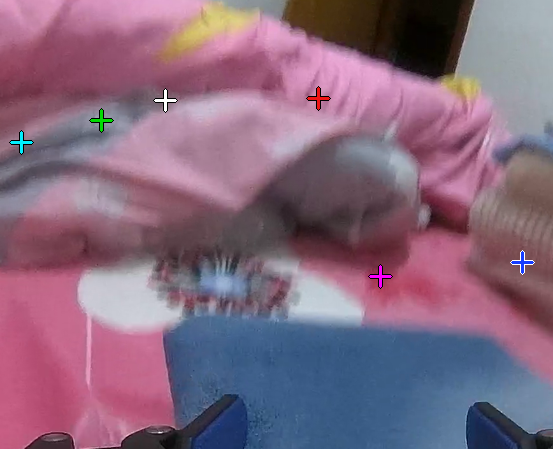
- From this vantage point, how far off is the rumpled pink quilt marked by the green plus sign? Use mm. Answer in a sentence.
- From where the picture was taken, the rumpled pink quilt marked by the green plus sign is about 426 millimetres away.
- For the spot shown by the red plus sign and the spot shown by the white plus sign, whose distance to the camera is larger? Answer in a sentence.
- Depth comparison of the spot shown by the red plus sign and the spot shown by the white plus sign: the farther is the spot shown by the red plus sign.
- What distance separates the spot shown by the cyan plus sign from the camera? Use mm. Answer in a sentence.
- The spot shown by the cyan plus sign lies at roughly 380 millimetres from the camera.
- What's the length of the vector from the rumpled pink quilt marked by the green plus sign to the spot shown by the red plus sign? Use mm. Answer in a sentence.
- The distance of the rumpled pink quilt marked by the green plus sign from the spot shown by the red plus sign is about 270 millimetres.
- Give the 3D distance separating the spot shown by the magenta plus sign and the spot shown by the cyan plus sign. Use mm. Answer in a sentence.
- The real-world distance between the spot shown by the magenta plus sign and the spot shown by the cyan plus sign is approximately 392 millimetres.
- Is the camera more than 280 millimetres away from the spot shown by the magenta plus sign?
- Yes.
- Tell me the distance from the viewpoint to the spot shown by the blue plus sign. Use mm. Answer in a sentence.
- From the lens, the spot shown by the blue plus sign is about 502 millimetres away.
